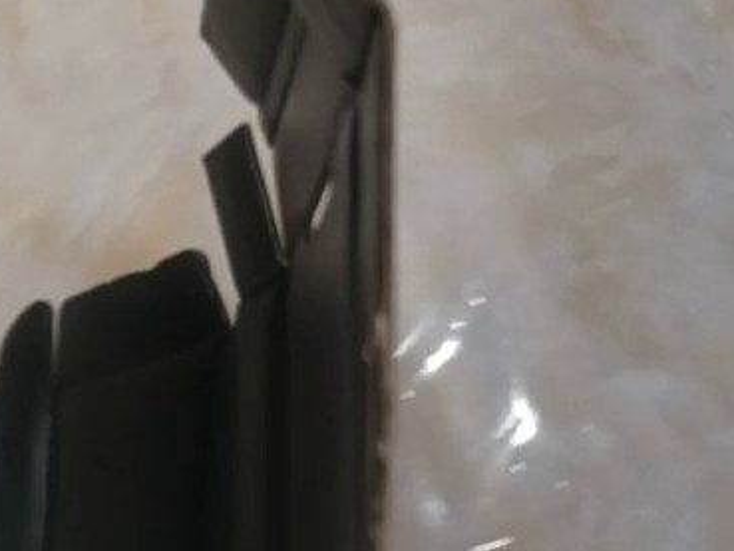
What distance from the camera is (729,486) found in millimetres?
273

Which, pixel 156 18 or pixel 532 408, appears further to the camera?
pixel 156 18

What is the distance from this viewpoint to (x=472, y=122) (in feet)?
1.056

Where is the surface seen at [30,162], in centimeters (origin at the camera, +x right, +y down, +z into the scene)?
(-11.0, -3.7, 32.2)

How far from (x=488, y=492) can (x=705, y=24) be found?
178mm

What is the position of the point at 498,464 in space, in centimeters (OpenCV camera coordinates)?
(3.6, 5.2, 27.9)

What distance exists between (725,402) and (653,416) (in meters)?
0.022

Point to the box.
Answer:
[319,325]

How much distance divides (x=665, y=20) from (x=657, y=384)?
5.14 inches

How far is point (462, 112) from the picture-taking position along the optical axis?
1.062 ft

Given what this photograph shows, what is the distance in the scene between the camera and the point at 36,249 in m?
0.309

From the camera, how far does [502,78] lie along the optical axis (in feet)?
1.078

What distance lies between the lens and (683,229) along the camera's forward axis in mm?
304

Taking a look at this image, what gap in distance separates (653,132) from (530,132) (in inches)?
1.59

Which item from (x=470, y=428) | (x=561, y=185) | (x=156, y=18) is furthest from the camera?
(x=156, y=18)

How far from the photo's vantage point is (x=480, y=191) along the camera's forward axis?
0.312 meters

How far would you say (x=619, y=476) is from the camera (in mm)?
276
